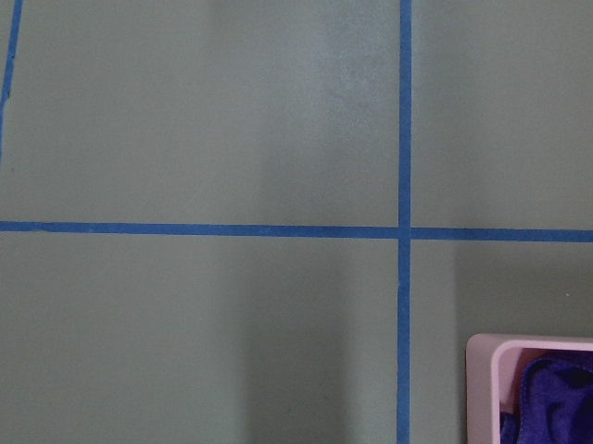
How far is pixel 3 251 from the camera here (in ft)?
1.369

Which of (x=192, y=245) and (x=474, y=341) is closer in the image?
(x=474, y=341)

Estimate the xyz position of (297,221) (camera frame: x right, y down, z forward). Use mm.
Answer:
(0, 1, 378)

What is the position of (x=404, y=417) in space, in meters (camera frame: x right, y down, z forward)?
(0.086, 0.159, 0.345)

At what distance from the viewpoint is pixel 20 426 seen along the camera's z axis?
15.41 inches

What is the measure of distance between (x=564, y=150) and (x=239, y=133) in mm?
278

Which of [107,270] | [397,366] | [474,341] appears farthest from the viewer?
[107,270]

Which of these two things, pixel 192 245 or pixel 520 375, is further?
pixel 192 245

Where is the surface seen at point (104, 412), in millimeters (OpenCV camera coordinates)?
(-173, 171, 382)

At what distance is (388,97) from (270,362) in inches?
9.96

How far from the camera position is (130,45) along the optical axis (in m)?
0.424

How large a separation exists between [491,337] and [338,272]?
126 millimetres

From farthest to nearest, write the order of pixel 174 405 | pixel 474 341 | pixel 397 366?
pixel 174 405
pixel 397 366
pixel 474 341

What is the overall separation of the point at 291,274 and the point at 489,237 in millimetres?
168

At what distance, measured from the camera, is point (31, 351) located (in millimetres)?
399

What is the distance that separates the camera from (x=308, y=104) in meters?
0.390

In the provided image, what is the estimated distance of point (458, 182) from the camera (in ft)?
1.186

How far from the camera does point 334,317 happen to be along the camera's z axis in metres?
0.363

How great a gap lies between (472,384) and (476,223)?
0.127 m

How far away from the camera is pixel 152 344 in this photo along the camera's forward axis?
38.3 cm

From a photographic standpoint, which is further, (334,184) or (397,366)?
(334,184)

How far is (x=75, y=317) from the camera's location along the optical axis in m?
0.397

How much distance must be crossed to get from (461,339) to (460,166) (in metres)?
0.142
